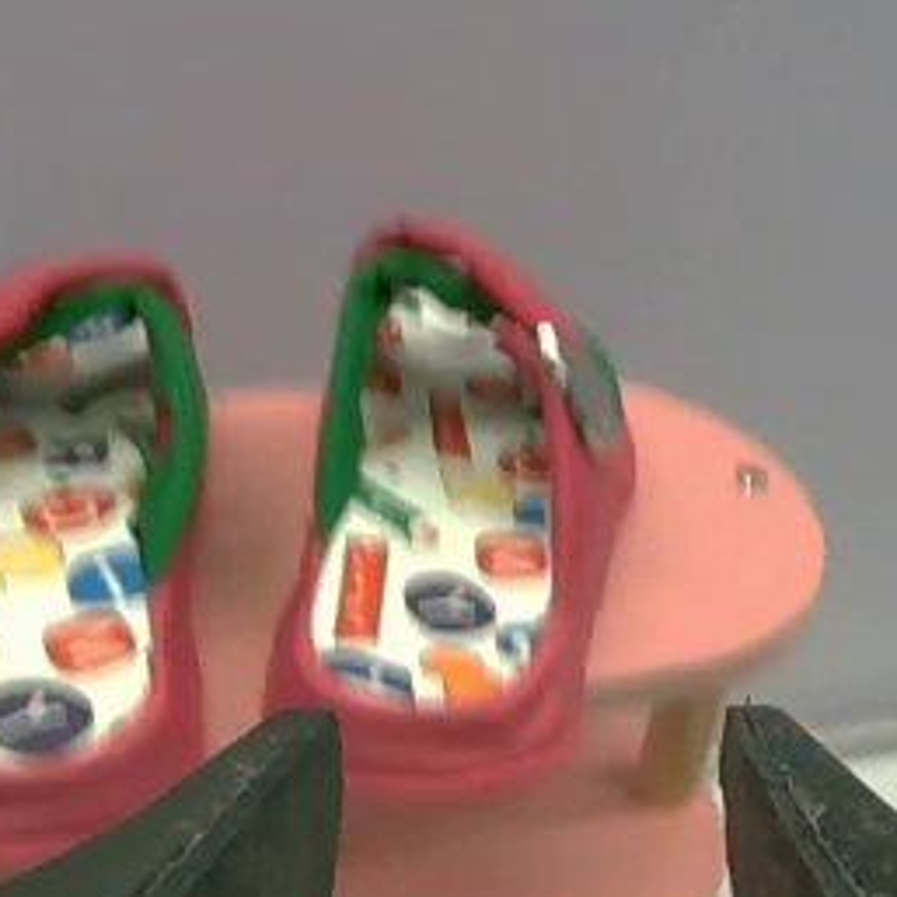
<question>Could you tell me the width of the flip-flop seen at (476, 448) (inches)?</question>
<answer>3.5 in</answer>
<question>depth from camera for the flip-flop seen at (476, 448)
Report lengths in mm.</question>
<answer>425 mm</answer>
